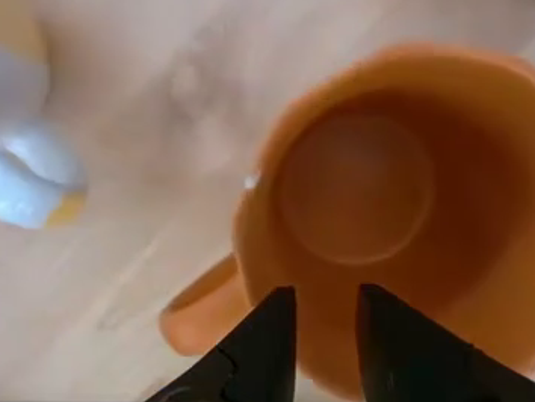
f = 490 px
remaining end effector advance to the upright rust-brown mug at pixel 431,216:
7.6 centimeters
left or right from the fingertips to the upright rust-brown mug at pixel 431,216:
right
